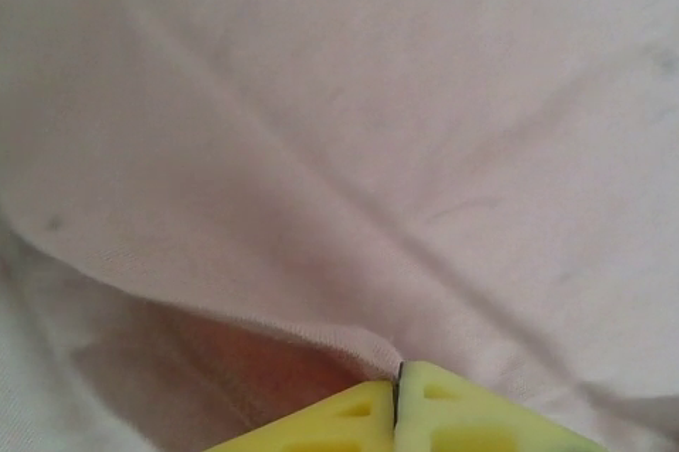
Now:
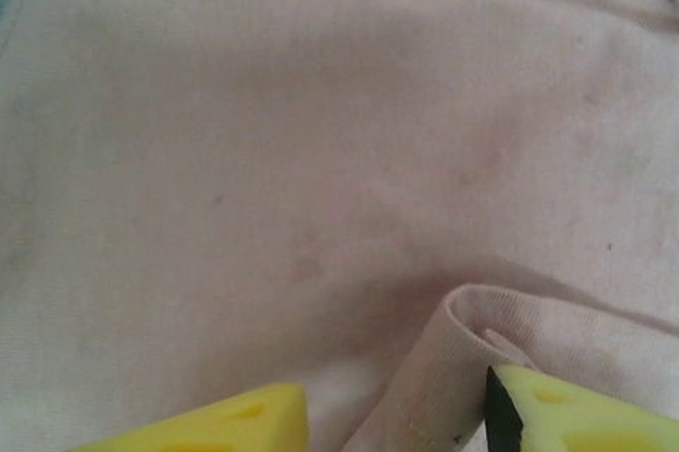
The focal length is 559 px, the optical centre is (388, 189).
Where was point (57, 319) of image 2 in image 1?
out of view
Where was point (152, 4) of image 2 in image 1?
out of view
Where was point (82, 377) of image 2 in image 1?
out of view
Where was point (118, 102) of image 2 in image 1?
out of view
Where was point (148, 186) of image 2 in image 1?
out of view
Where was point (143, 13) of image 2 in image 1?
out of view
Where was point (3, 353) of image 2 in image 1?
out of view
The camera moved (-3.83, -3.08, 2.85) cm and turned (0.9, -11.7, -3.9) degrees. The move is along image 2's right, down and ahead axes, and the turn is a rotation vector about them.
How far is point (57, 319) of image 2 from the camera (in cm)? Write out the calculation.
In image 1: out of view, so can't triangulate
Depth by eye ≈ 10.7 cm
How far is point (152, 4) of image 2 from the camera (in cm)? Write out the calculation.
In image 1: out of view, so can't triangulate
Depth by eye ≈ 10.5 cm
